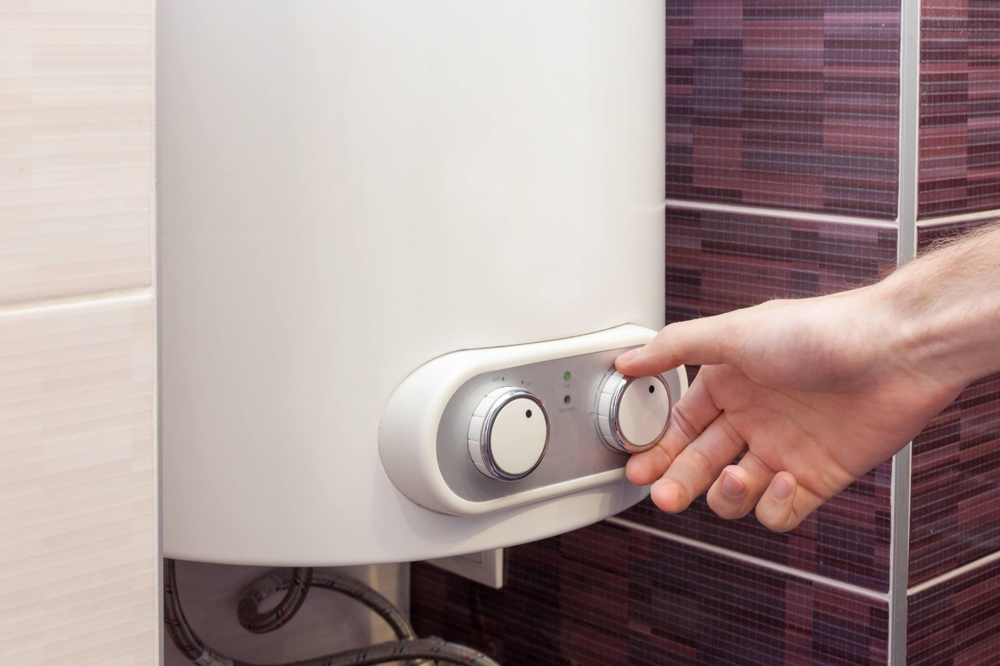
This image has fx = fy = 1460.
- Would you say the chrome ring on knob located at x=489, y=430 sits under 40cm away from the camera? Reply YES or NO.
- NO
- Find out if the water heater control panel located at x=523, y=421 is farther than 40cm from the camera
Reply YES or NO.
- YES
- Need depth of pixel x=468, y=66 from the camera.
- 85.1cm
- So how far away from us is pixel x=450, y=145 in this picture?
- 85.1cm
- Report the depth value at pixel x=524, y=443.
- 87.4cm
